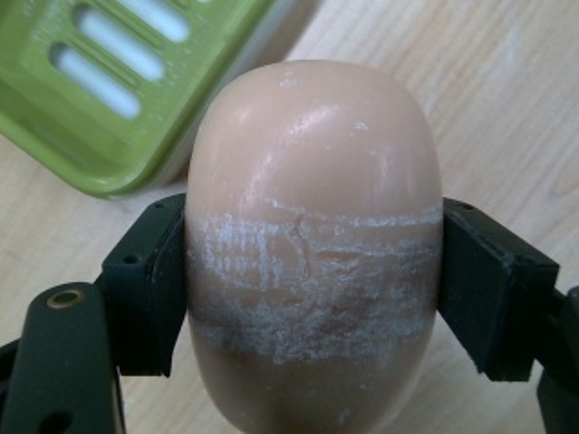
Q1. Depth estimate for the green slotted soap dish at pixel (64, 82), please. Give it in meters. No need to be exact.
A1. 0.15

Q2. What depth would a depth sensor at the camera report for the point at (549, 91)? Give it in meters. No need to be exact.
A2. 0.15

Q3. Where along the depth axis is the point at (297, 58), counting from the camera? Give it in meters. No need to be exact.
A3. 0.15

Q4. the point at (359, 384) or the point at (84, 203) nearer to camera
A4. point at (359, 384)

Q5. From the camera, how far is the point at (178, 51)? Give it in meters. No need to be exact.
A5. 0.14

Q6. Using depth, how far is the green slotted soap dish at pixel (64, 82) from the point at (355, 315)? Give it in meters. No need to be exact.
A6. 0.14

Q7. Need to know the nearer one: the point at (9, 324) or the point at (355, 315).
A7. point at (355, 315)

